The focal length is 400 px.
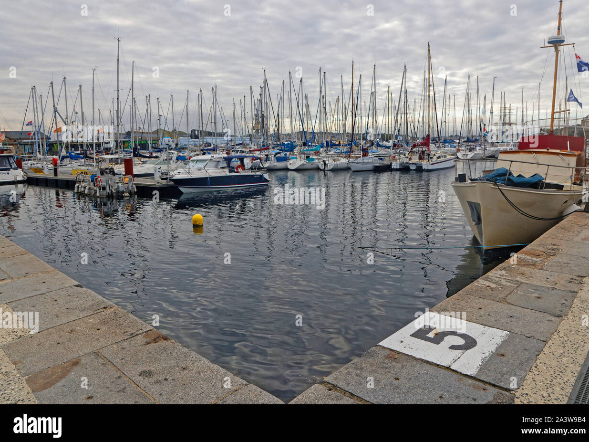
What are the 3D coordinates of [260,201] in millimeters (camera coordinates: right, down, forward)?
(-2131, -1232, 25117)

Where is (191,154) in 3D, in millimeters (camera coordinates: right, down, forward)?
(-12763, -8193, 50158)

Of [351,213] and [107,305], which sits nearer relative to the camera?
[107,305]

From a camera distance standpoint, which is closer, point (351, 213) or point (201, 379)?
point (201, 379)

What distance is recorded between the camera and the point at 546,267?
7923 mm

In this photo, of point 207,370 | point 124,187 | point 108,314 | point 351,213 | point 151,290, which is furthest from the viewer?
point 124,187

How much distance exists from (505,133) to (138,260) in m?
76.5

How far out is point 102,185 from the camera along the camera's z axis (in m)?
26.0

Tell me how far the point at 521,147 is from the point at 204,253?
39.6 ft

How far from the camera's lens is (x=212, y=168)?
28.8 meters

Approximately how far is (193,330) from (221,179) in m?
21.8

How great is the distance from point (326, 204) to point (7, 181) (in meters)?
26.4

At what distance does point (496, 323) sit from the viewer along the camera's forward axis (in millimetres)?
5484

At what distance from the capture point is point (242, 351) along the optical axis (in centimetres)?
647

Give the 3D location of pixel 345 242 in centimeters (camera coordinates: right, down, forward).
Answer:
(174, 74, 1381)

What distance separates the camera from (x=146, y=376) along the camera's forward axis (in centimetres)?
437

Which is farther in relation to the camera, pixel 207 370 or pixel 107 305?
pixel 107 305

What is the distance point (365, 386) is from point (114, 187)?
25.1 m

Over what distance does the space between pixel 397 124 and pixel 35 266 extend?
6367 cm

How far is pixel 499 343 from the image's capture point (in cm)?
491

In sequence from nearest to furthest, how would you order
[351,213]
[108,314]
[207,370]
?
[207,370]
[108,314]
[351,213]

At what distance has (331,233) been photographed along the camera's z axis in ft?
50.4
